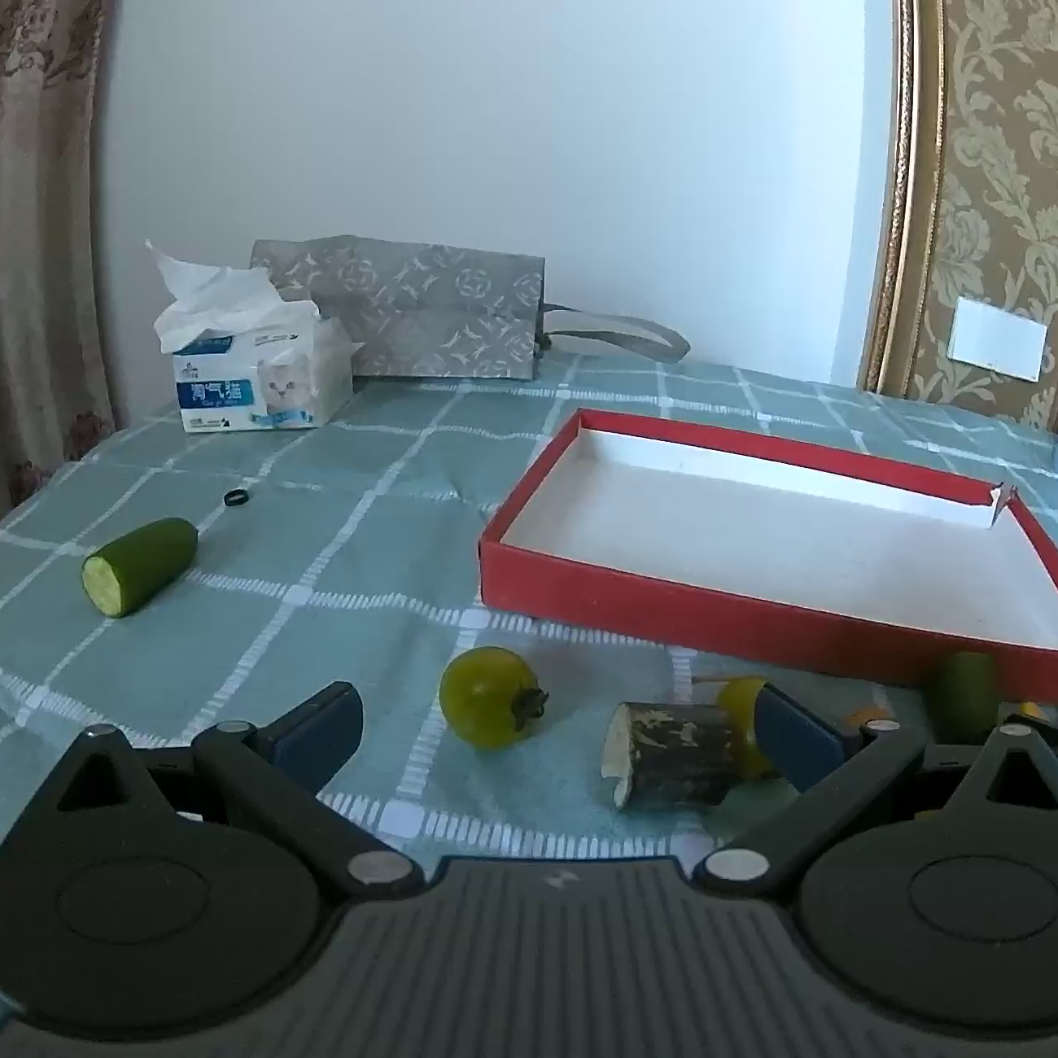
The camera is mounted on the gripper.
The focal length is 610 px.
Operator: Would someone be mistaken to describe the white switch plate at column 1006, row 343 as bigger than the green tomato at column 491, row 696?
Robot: no
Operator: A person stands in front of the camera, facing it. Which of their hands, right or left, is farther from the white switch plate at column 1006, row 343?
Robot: right
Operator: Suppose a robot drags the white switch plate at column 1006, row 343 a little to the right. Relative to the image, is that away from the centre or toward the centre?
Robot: away from the centre
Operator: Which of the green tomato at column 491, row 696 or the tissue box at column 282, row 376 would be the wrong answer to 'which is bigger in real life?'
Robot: the green tomato
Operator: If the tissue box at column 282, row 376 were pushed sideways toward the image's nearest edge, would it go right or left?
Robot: left
